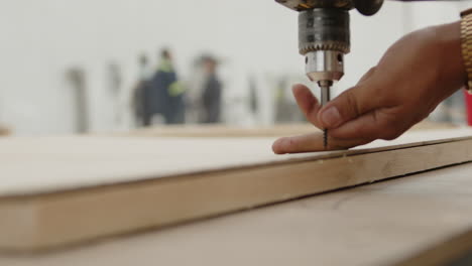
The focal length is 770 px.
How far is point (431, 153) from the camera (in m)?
0.776
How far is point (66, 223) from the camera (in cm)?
50.5
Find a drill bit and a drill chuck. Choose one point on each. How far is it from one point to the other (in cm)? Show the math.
Drill bit: at (323, 102), depth: about 70.4 cm
Drill chuck: at (324, 42), depth: about 66.8 cm
Offset in the image plane: about 5.1 cm
Depth offset = 70.4 - 66.8 = 3.6 cm
Straight-line distance = sqrt(offset in the image plane^2 + depth offset^2) = sqrt(5.1^2 + 3.6^2) = 6.2 cm
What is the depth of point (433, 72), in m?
0.630
